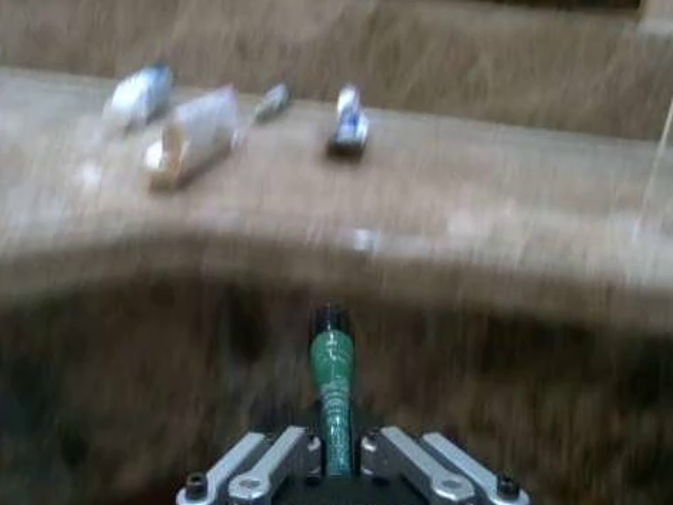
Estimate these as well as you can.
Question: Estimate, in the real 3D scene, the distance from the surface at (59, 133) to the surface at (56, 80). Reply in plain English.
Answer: Estimated: 10.2 inches.

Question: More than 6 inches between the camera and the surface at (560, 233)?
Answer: yes

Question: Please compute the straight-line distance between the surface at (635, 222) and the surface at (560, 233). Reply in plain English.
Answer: About 3.7 inches.

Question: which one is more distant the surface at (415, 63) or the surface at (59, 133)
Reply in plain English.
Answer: The more distant is the surface at (415, 63).

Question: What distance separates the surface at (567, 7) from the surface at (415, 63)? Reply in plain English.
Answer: That's roughly 8.2 inches.

